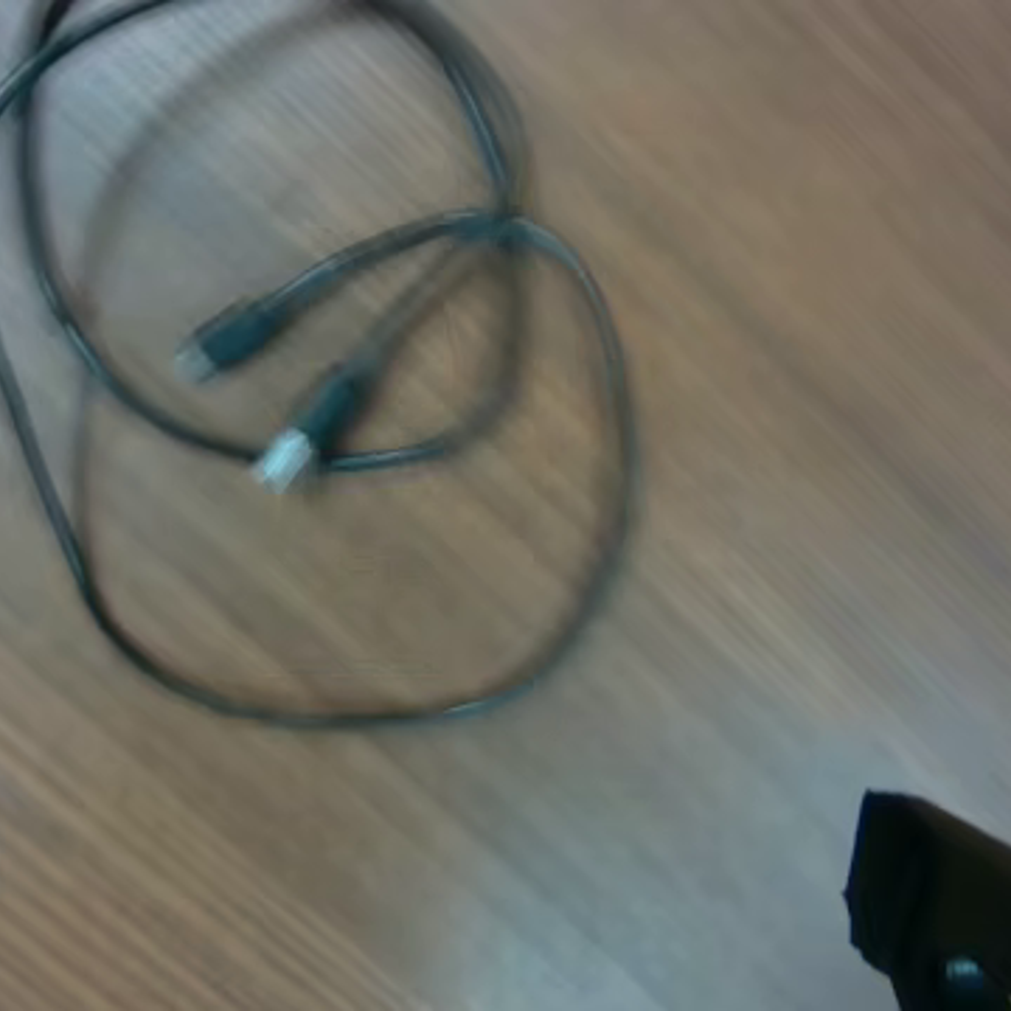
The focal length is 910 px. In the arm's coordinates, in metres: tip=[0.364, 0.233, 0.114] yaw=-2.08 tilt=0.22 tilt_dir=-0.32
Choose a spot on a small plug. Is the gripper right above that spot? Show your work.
Small plug: at (234, 335)
Where the gripper would land: (459, 543)
Offset right in the image ≈ -0.051 m
Offset up in the image ≈ 0.048 m
Image right, in the arm's axes = (cos(yaw), sin(yaw)) = (cos(-2.08), sin(-2.08)) = (-0.487, -0.873)
Image up, in the arm's axes = (-sin(yaw), cos(yaw)) = (0.873, -0.487)
Move = offset right · image right + offset up · image up = -0.051 · (-0.487, -0.873) + 0.048 · (0.873, -0.487) = (0.067, 0.021) m
Target = tip + move = (0.364, 0.233) + (0.067, 0.021) = (0.431, 0.254) m
Length of the move = √(0.067² + 0.021²) = 0.070 m
Lined up (within 0.02 m)? 0.070 ≥ 0.02, so no
